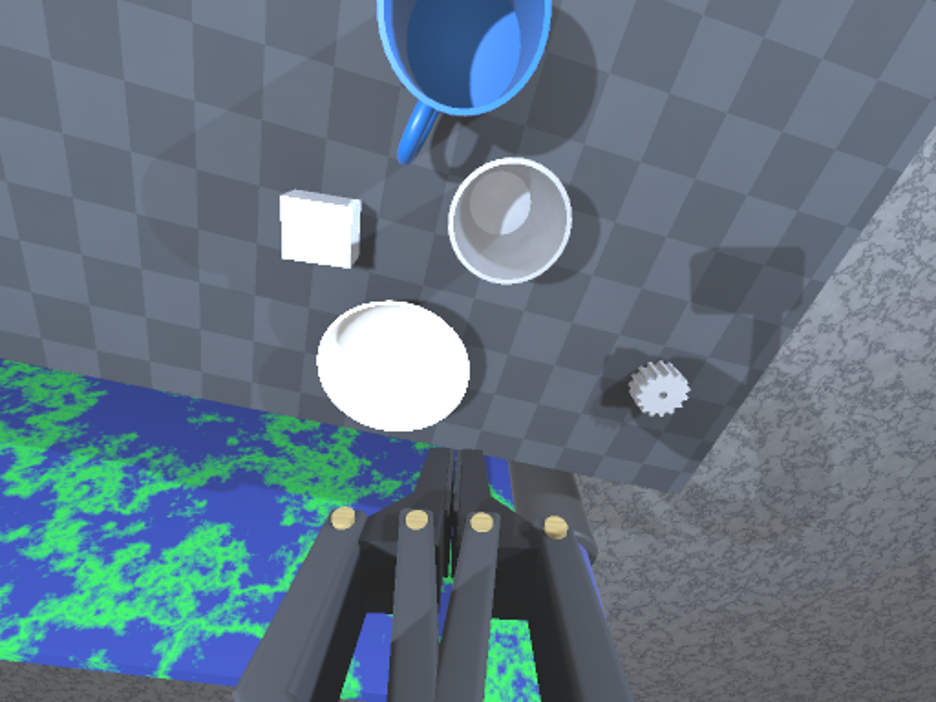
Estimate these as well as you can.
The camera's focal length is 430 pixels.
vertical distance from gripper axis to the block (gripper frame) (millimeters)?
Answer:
Up by 32 mm.
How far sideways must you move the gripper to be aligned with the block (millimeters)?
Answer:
Left by 107 mm.
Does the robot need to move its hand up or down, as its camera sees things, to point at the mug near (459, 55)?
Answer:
Up.
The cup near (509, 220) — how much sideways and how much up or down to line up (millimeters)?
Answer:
Right by 29 mm, then up by 33 mm.
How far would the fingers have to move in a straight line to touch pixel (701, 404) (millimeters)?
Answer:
382 mm.
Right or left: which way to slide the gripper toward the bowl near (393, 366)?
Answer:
Left.
